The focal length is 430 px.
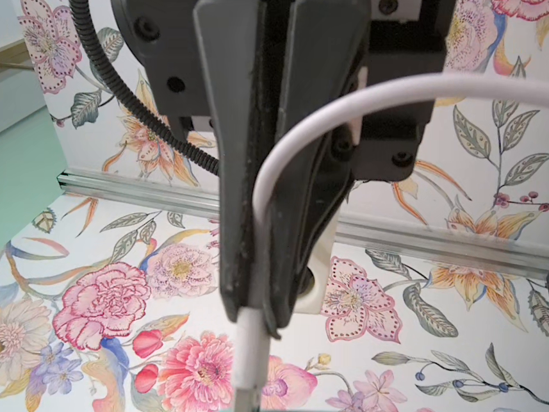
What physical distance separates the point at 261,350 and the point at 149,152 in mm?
806

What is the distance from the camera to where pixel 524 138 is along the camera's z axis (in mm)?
616

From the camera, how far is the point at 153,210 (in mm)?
883

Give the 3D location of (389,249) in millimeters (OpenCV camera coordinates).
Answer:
(206, 74, 760)

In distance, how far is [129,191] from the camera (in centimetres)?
89.9

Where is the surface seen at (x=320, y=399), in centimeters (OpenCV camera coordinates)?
(6.0, 23.3, 54.1)

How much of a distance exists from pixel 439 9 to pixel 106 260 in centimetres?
74.3

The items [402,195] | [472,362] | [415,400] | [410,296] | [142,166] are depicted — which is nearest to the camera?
[415,400]

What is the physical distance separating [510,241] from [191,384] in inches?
21.63

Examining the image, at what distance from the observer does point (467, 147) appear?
2.127ft

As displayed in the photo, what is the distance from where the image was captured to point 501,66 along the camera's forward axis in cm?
57.7

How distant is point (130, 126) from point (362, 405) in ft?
2.017

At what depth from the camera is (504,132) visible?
621mm

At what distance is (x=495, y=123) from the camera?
0.618 m

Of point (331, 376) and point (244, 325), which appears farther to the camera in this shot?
point (331, 376)

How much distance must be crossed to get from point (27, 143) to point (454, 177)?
1.270 m

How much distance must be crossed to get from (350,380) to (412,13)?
1.683 feet

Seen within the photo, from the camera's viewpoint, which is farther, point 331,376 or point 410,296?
point 410,296

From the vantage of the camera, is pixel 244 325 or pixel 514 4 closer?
pixel 244 325

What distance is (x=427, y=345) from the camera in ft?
1.972

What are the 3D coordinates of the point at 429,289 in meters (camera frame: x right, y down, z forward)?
(0.250, 0.127, 0.684)

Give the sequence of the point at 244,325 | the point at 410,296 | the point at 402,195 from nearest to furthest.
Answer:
the point at 244,325, the point at 410,296, the point at 402,195

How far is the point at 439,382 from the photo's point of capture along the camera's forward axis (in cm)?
55.4
